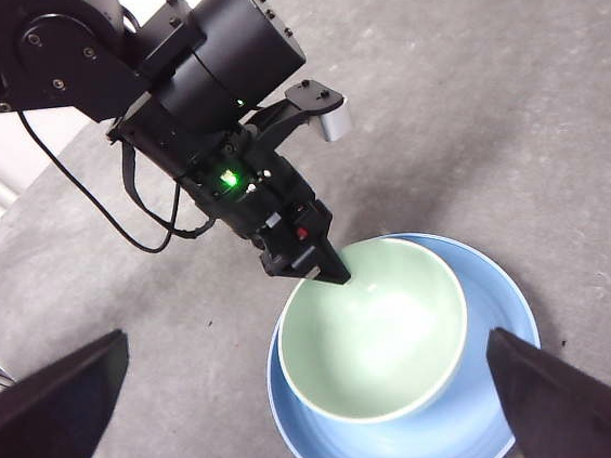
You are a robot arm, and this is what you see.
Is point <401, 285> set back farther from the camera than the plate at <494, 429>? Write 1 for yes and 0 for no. 1
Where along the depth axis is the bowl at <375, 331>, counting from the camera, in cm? approx. 37.4 cm
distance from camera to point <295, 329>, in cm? approx. 36.3 cm
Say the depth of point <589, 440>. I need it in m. approx. 0.084 m
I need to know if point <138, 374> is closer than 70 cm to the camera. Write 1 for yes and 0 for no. 1
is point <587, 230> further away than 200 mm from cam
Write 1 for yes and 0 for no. 1
